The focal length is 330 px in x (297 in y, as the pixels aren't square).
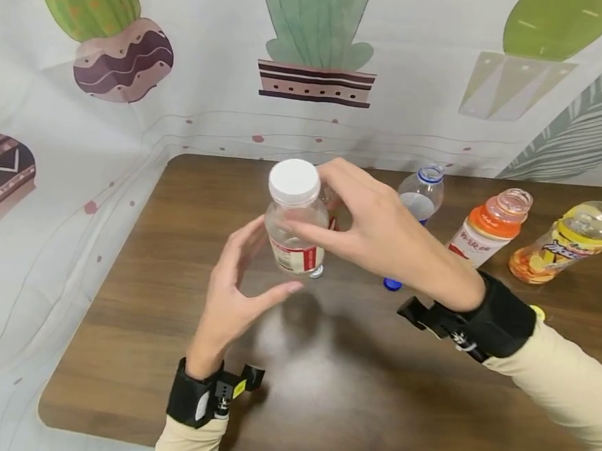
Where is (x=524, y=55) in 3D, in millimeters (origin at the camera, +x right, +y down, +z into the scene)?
(302, -257, 450)

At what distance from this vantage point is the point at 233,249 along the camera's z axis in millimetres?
350

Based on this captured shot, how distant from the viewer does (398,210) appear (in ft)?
0.847

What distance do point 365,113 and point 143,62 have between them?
1.250 feet

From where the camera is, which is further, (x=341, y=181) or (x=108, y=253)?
(x=108, y=253)

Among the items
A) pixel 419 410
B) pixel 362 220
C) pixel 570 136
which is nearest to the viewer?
pixel 362 220

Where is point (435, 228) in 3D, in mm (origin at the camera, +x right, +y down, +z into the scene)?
(295, 6, 732)

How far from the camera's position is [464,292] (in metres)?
0.259

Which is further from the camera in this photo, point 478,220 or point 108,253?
point 108,253

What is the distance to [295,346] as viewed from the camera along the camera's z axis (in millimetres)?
513

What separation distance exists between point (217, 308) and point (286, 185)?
0.176m

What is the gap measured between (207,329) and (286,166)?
212mm

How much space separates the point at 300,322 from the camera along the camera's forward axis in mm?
530

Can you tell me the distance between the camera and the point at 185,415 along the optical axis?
0.334 meters

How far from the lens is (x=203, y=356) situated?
34.3cm

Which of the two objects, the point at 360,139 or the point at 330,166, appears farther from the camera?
the point at 360,139

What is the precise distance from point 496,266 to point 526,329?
40.0cm

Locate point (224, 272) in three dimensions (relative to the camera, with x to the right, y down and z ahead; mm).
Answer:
(-81, 55, 345)

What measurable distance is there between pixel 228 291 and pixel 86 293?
1.193ft

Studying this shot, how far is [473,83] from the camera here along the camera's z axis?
0.500 meters

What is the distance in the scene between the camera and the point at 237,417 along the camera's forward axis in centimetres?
45.5

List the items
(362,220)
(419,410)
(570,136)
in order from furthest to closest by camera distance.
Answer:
(570,136) → (419,410) → (362,220)

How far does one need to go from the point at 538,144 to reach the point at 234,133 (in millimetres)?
569
